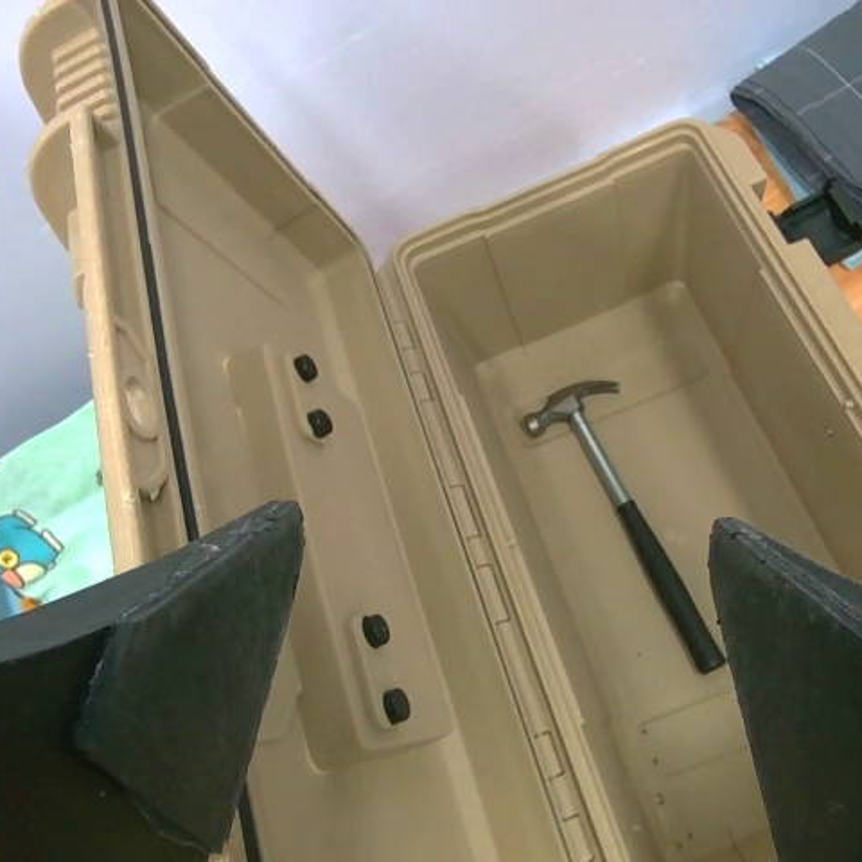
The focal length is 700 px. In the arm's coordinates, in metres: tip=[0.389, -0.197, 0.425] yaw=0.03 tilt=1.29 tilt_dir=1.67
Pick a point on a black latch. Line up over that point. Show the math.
Black latch: at (830, 219)
Going straight down, the gripper lands at: (621, 680)
Gap right in the picture ~ 0.157 m
Gap up in the picture ~ 0.280 m
Picture right, in the arm's axes = (cos(yaw), sin(yaw)) = (cos(0.03), sin(0.03)) = (1.000, 0.030)
Picture up, in the arm's axes = (-sin(yaw), cos(yaw)) = (-0.030, 1.000)
Move = gap right * picture right + gap up * picture up = 0.157 * (1.000, 0.030) + 0.280 * (-0.030, 1.000) = (0.149, 0.285) m
Target = tip + move = (0.389, -0.197) + (0.149, 0.285) = (0.538, 0.088) m
Length of the move = sqrt(0.149**2 + 0.285**2) = 0.322 m
Lined up before the move (within 0.02 m)? 0.322 >= 0.02, so no
